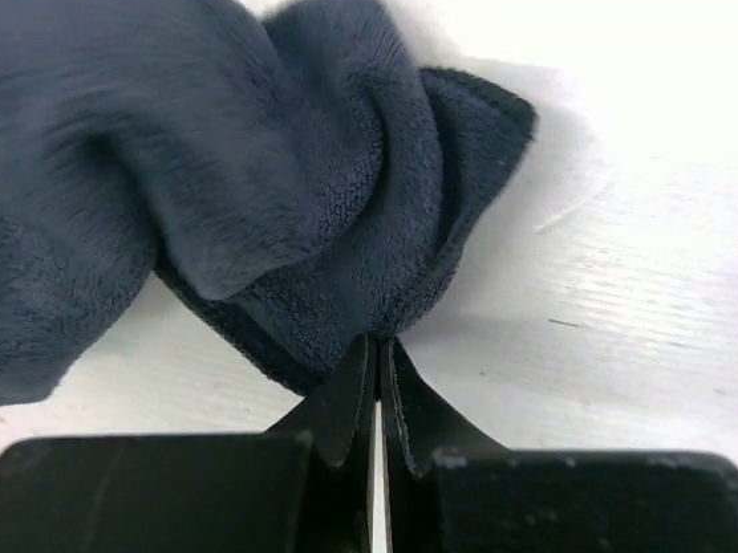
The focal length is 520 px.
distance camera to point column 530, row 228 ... 15.7 centimeters
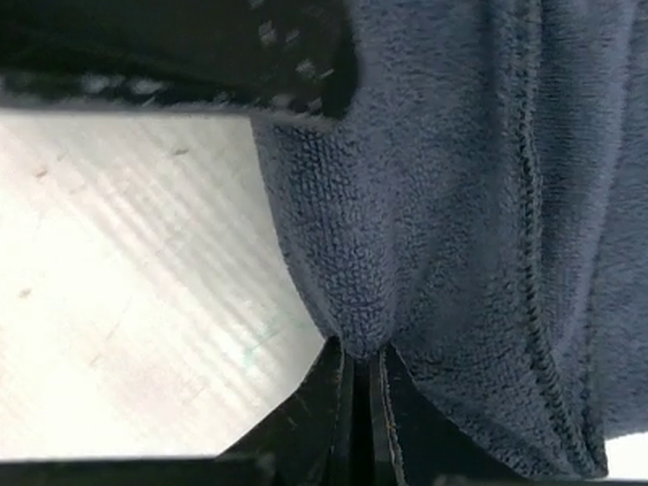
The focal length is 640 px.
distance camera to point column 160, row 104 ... 7.8 centimeters
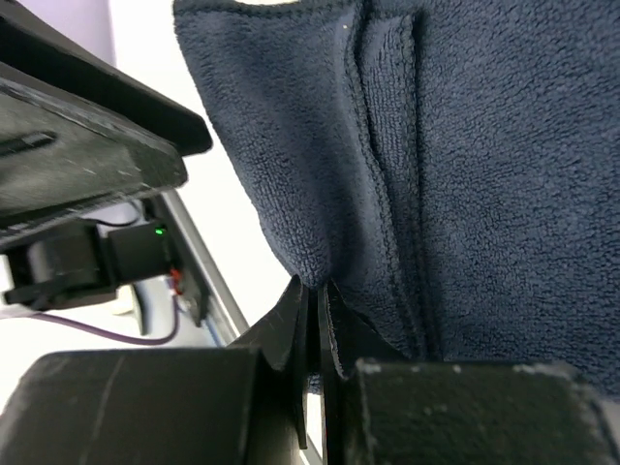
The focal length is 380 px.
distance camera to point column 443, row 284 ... 12.9 centimeters
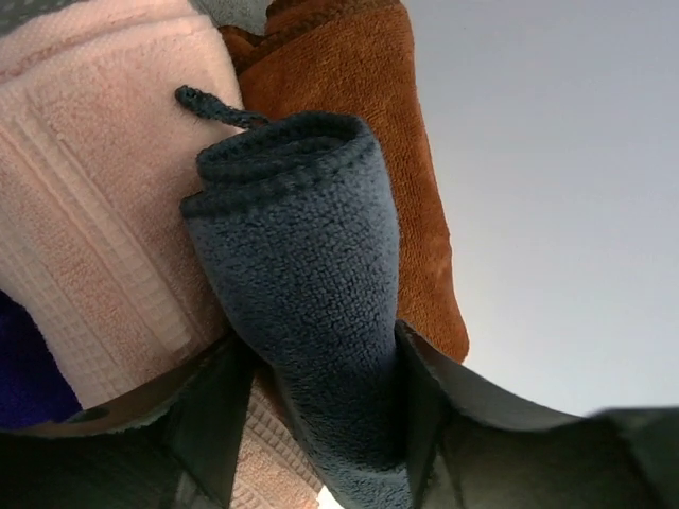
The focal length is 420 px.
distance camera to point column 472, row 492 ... 6.4 centimeters
